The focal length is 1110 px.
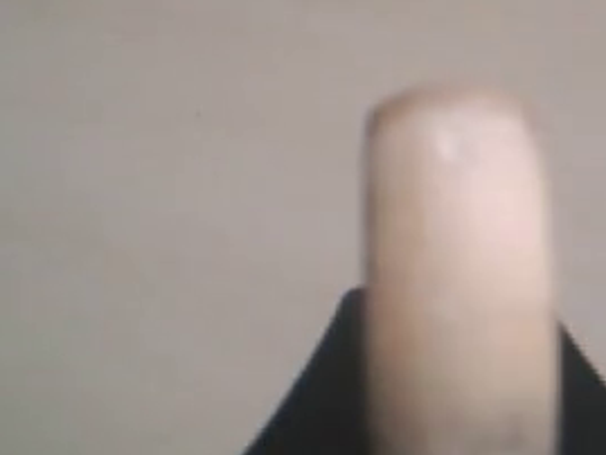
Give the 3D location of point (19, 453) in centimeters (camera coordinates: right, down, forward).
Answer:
(-11.1, 8.8, 47.9)

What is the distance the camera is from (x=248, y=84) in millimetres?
573

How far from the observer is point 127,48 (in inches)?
24.72

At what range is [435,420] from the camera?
0.257ft

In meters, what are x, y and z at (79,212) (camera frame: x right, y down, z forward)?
(-0.106, -0.008, 0.556)

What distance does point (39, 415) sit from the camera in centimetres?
48.7

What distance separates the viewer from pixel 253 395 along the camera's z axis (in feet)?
1.491

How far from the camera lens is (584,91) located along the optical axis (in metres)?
0.489

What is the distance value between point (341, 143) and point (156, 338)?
12.0cm

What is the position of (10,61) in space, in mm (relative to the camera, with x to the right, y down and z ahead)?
(-168, -96, 659)

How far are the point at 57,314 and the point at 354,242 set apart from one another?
0.137 meters

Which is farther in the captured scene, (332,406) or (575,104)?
(575,104)

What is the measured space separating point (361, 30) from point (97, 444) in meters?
0.237

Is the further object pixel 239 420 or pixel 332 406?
pixel 239 420

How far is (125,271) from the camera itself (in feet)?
1.709

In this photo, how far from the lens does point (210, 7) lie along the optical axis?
0.626 metres

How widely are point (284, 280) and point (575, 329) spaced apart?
0.128 m

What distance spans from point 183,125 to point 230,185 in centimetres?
5.8

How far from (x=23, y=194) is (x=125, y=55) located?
0.098m

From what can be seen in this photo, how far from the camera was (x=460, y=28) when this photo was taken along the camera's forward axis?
544 millimetres
